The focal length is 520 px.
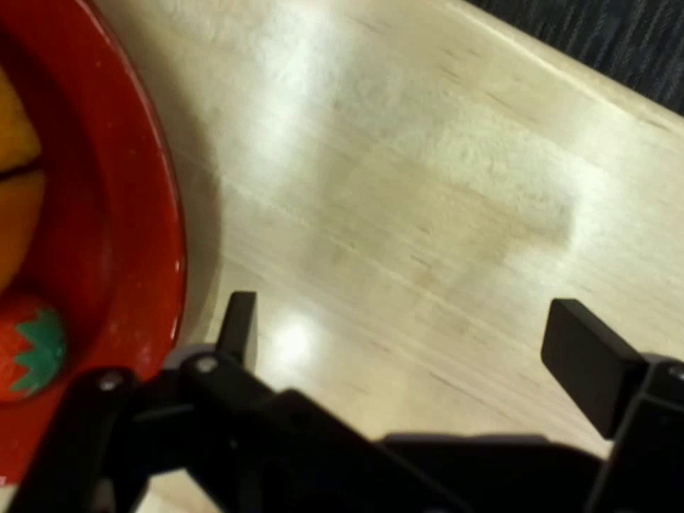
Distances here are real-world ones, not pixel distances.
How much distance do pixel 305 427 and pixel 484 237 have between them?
0.13 meters

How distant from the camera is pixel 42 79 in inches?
7.58

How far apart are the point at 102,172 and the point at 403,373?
14.6 cm

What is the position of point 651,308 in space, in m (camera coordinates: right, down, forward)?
(0.113, 0.019, 0.199)

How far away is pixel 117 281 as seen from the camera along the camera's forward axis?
20.5 cm

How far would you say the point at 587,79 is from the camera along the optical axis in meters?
0.18

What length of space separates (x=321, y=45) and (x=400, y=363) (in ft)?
0.42

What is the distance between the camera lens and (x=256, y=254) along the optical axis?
0.21 m

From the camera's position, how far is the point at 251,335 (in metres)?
0.13

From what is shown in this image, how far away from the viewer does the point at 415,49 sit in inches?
7.18

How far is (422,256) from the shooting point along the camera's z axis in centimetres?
20.4

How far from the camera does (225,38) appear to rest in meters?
0.19

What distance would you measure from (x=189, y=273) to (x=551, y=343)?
0.14m

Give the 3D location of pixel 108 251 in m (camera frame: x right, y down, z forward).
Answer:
(-0.097, -0.002, 0.211)

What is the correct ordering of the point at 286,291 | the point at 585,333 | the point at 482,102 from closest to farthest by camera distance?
1. the point at 585,333
2. the point at 482,102
3. the point at 286,291

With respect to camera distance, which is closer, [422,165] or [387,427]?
[422,165]

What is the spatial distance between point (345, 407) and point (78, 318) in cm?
12.2

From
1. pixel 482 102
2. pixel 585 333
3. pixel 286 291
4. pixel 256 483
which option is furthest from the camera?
pixel 286 291

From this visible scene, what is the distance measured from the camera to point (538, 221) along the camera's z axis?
7.68 inches

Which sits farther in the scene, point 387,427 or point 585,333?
point 387,427

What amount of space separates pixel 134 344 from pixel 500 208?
15.2cm

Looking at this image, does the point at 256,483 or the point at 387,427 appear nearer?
the point at 256,483

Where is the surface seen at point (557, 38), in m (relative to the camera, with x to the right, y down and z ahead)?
(0.393, -0.399, 0.987)
